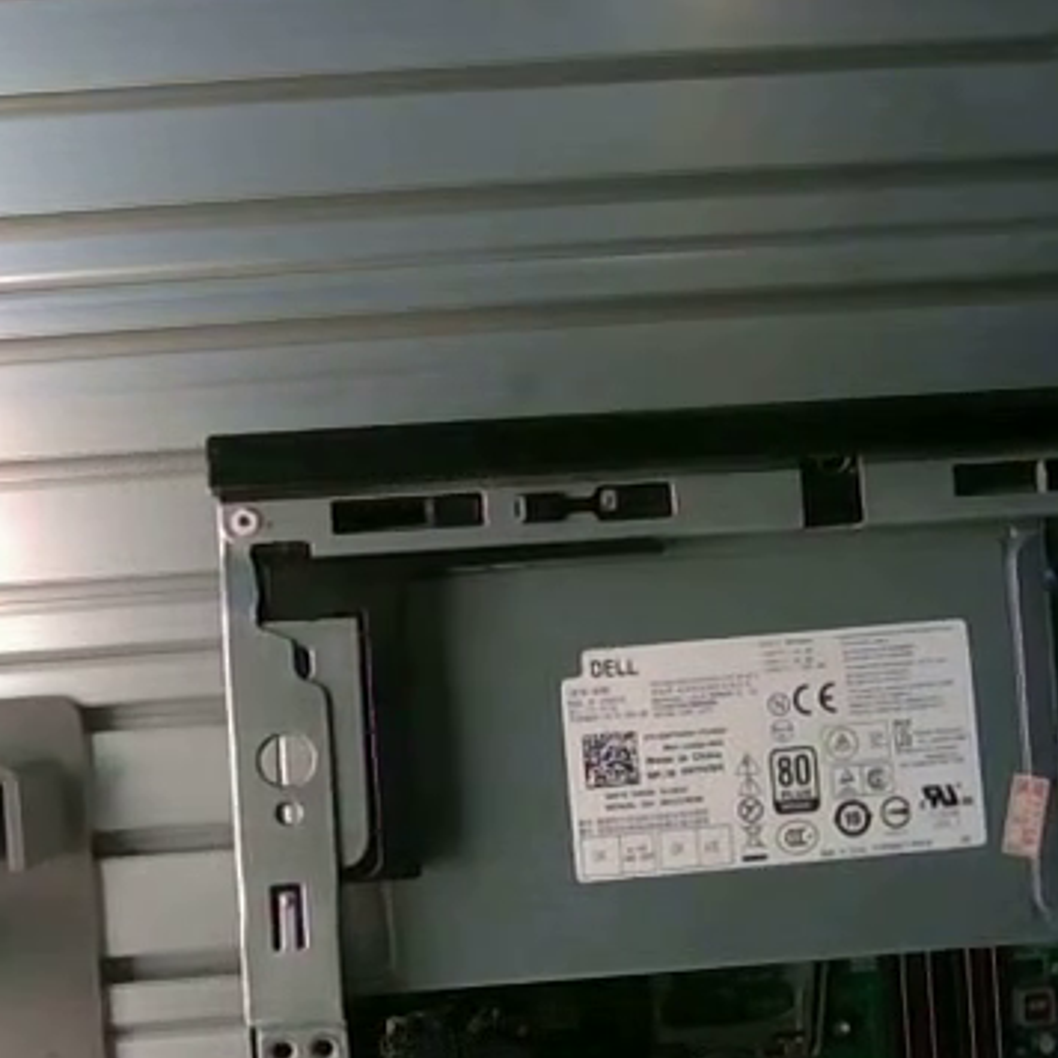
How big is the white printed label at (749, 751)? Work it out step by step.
Physical size ≈ 7.6 cm
Edge pixels: (569, 768), (975, 732)
Size in the image = √((975 − 569)² + (768 − 732)²) = 408 px
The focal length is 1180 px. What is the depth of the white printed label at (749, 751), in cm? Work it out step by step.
Distance = focal length × physical size / size in the image = 1180 × 7.6 / 408 = 22.0 cm
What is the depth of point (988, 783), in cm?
21.7
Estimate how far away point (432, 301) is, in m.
0.374
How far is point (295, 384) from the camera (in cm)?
37.3
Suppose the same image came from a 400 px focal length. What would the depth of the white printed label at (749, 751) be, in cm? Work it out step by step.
Distance = focal length × physical size / size in the image = 400 × 7.6 / 408 = 7.5 cm
